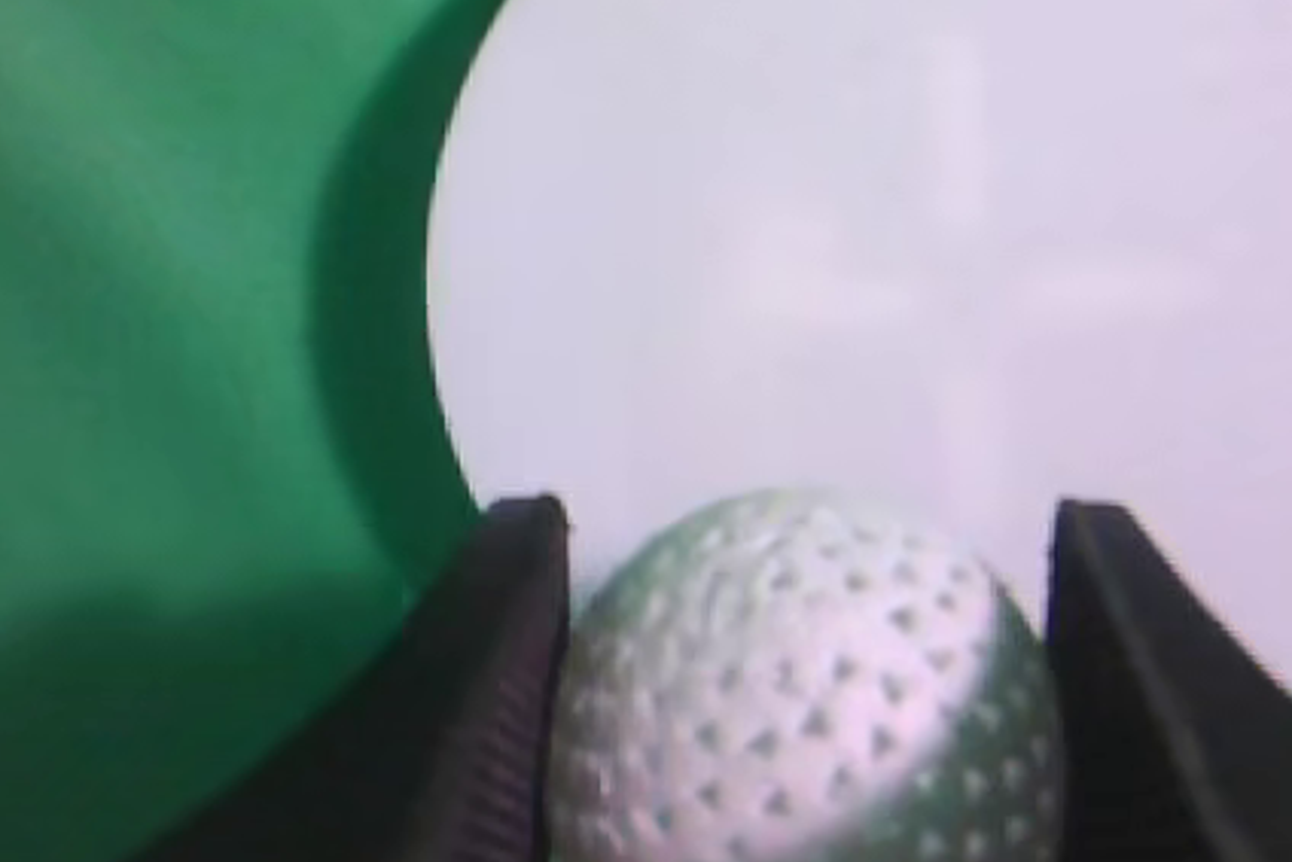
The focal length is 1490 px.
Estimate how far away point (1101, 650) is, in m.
0.10
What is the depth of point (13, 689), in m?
0.19
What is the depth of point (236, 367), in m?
0.18
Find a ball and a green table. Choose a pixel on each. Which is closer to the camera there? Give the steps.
Ball: at (812, 753), depth: about 10.0 cm
Green table: at (62, 10), depth: about 18.3 cm
Depths: 10.0 < 18.3
Closer: ball
